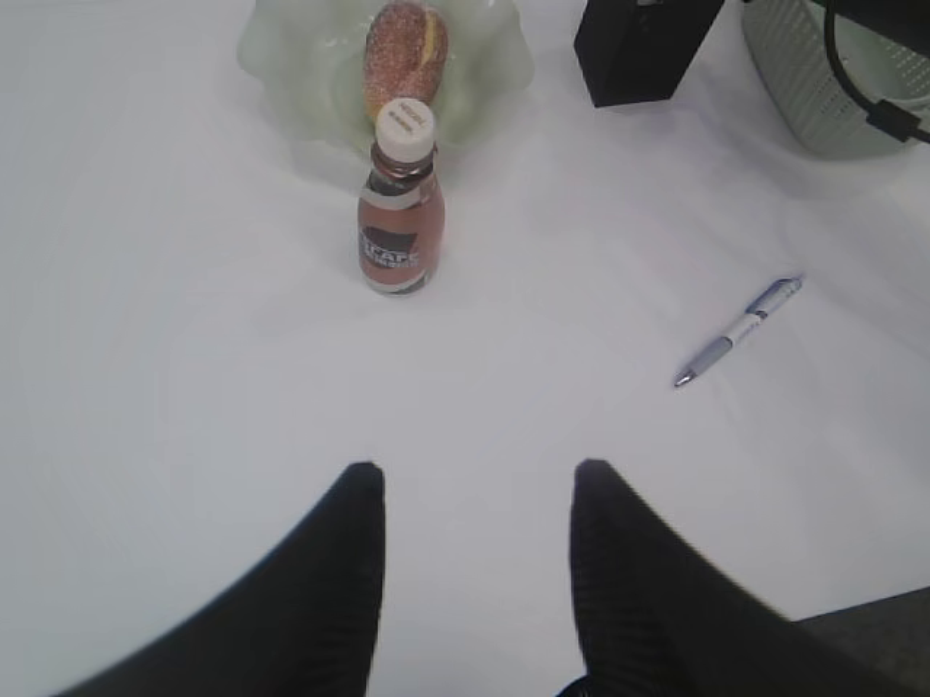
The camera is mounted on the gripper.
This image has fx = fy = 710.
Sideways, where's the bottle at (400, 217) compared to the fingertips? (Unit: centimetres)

Left 4.4 centimeters

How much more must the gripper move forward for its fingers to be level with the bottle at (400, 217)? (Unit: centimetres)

32.7 centimeters

